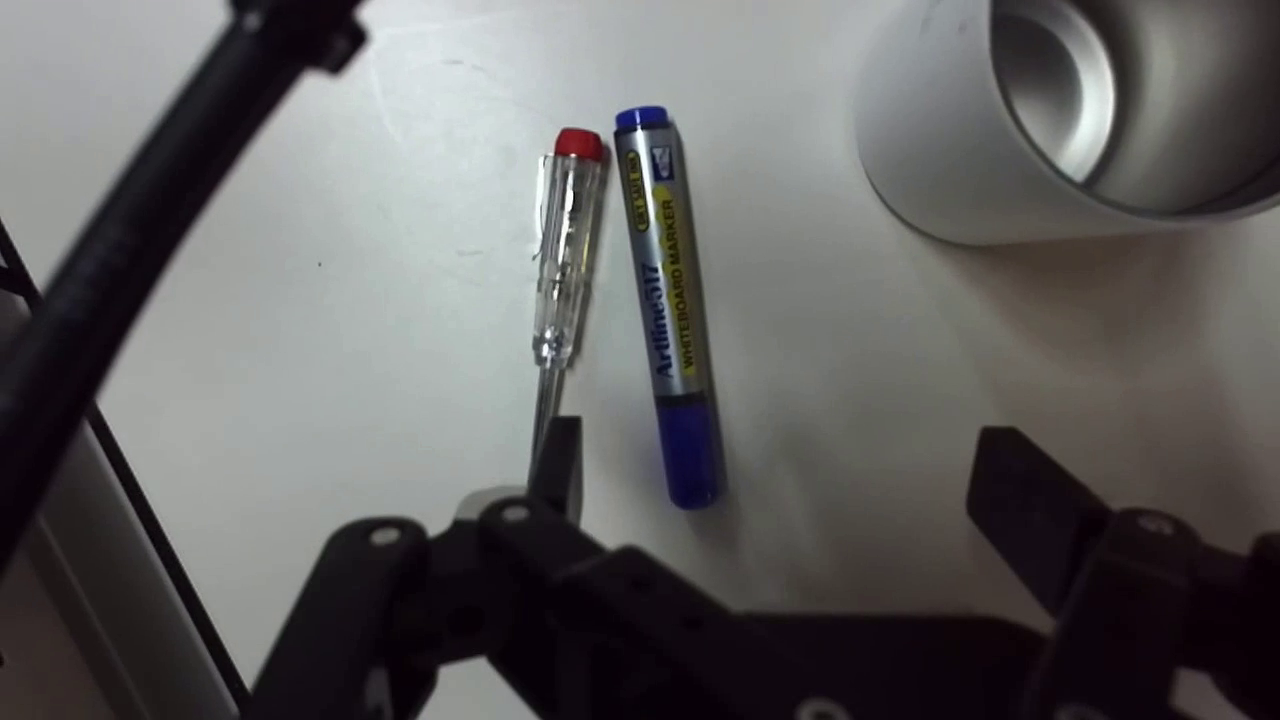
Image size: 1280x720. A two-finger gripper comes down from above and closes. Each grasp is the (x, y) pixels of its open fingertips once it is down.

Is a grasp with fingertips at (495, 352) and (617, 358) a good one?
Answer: Yes

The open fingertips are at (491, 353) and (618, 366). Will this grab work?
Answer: Yes

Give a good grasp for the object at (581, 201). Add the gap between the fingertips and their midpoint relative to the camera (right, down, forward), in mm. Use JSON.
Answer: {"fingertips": [[503, 323], [606, 346]], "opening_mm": 36, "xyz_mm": [-31, -10, 251]}

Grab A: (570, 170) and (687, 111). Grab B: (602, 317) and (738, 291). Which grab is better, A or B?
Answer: B

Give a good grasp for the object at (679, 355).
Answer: [[610, 321], [732, 303]]

